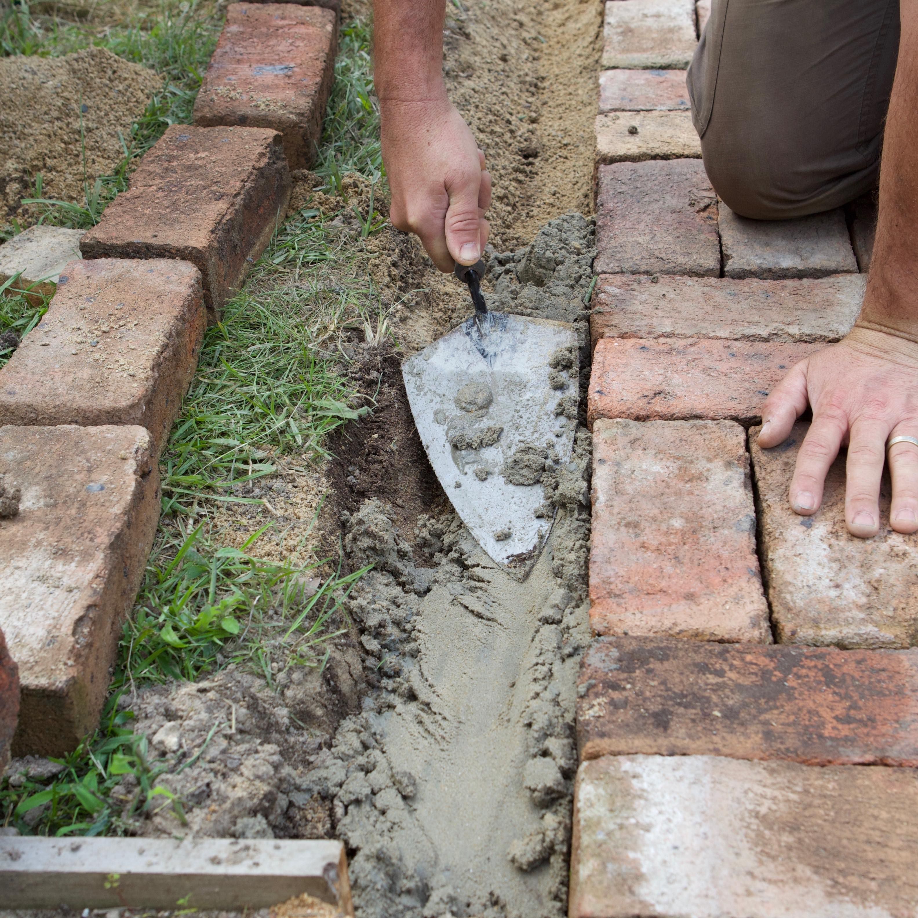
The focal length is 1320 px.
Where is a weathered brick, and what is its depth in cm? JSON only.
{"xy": [727, 307], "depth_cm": 109.9}
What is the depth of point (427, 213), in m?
1.019
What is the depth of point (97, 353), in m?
0.991
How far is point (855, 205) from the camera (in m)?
1.210
